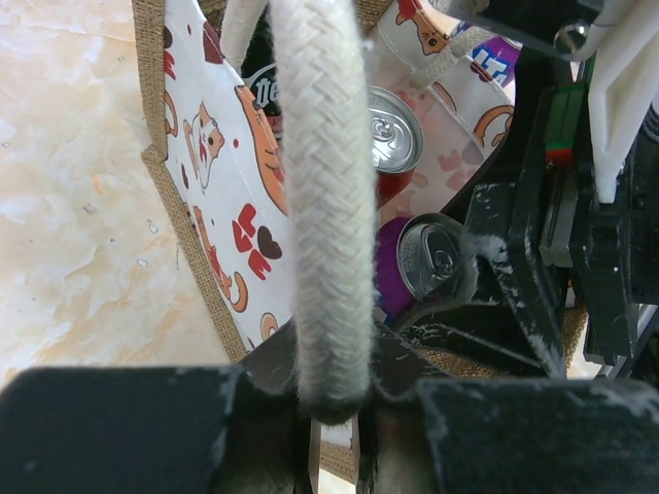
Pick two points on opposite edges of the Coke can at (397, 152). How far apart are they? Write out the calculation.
Real span ≈ 5.5 cm
Edge pixels: (394, 94), (400, 191)
Span in pixels = √((400 - 394)² + (191 - 94)²) = 97 px
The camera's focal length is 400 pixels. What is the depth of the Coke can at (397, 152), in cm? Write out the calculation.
Depth = focal length × real span / span in pixels = 400 × 5.5 / 97 = 22.7 cm
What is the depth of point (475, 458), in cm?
3.0
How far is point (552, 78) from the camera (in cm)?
13.4
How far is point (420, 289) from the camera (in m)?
0.195
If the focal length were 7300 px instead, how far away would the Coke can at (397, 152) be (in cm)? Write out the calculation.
Depth = focal length × real span / span in pixels = 7300 × 5.5 / 97 = 413.9 cm
